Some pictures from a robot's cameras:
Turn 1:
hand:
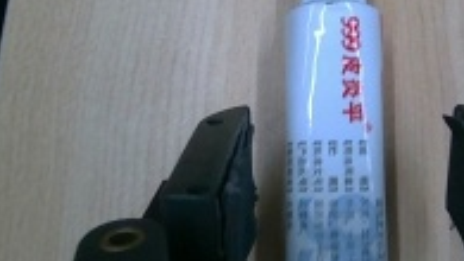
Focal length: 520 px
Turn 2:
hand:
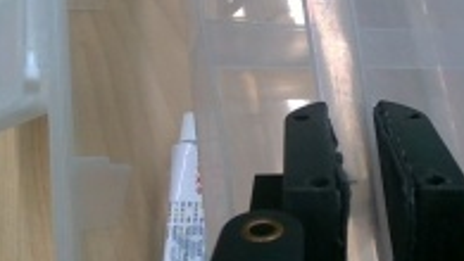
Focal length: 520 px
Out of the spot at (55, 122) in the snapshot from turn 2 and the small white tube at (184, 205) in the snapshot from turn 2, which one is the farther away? The small white tube at (184, 205) in the snapshot from turn 2.
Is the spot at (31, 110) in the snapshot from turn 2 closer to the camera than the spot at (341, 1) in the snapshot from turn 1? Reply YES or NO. NO.
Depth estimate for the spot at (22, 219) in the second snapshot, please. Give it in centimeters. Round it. 25 centimeters.
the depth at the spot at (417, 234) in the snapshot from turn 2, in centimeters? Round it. 8 centimeters.
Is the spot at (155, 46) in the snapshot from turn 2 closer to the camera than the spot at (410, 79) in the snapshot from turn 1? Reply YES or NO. NO.
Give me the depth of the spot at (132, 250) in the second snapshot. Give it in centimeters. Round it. 25 centimeters.
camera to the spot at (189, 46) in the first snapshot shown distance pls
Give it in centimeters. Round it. 13 centimeters.
